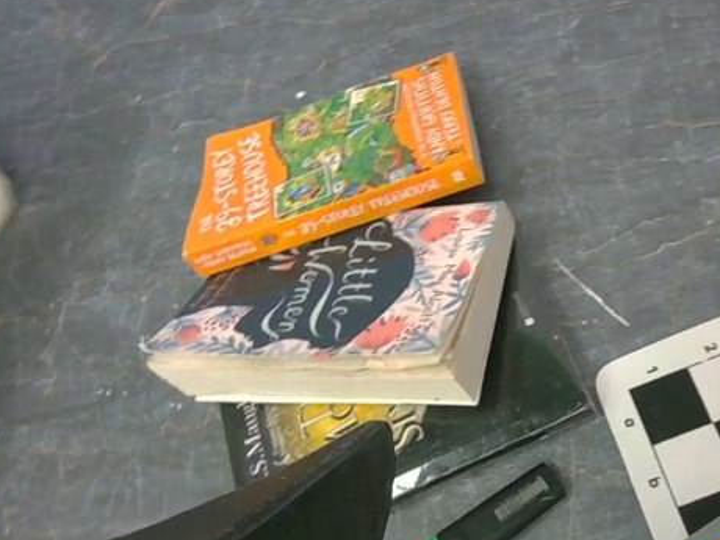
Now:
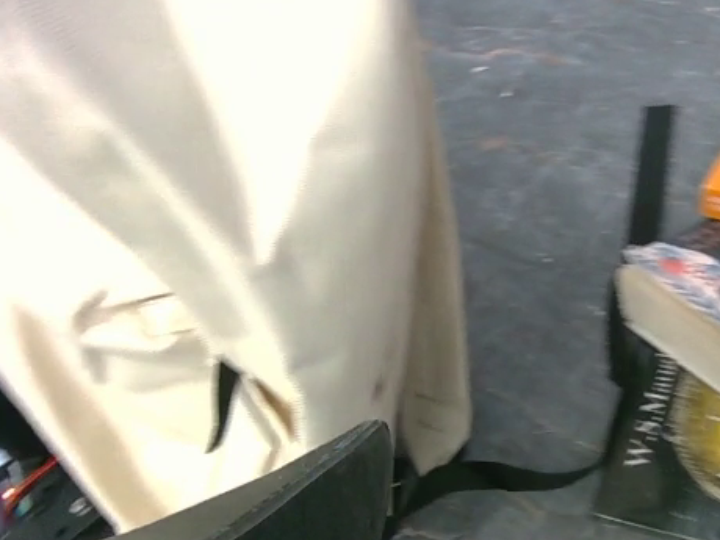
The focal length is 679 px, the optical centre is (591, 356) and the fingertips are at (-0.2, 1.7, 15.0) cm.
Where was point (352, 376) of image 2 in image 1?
out of view
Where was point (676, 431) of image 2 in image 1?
[282, 453]
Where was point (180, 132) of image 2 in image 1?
out of view
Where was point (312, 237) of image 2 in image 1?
out of view
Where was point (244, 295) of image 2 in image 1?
out of view
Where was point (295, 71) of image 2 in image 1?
out of view
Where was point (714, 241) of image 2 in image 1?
[220, 292]
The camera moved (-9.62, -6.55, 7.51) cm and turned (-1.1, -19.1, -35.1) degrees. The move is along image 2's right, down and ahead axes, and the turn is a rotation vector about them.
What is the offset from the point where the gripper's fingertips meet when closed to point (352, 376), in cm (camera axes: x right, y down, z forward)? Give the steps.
Match in image 1: out of view, so can't triangulate
Depth by eye ~ 23.5 cm
Right of the camera = (x - centre x) * depth / focal length = (352 - 591) * 23.5 / 679 = -8.3 cm
Down from the camera = (y - centre y) * depth / focal length = (376 - 356) * 23.5 / 679 = 0.7 cm
Offset = (right, down, depth) - fingertips = (-8.3, 0.7, 23.5) - (-0.2, 1.7, 15.0) = (-8.1, -1.0, 8.5) cm
Between the fingers? no
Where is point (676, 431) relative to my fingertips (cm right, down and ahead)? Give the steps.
Match in image 1: (282, 453)
Lens distortion: small
Corrected for the turn = (282, 453) rotated by (1.1, 19.1, 35.1) degrees = (519, 319)
Disparity in x = 519 - 676 = -157 px
Pixels from centre = 519 - 591 = -72 px
Depth = (focal length * move right - pixels from centre * move ahead) / disparity = (679 * (-9.62) - (-72) * 7.51) / (-157) = (-6531.98 - (-540.72)) / (-157) = -5991.26 / (-157) = 38.2 cm
Right of the camera = (x - centre x) * depth / focal length = (676 - 591) * 38.2 / 679 = 4.8 cm
Down from the camera = (y - centre y) * depth / focal length = (431 - 356) * 38.2 / 679 = 4.2 cm
Offset = (right, down, depth) - fingertips = (4.8, 4.2, 38.2) - (-0.2, 1.7, 15.0) = (5.0, 2.5, 23.2) cm
Between the fingers? no
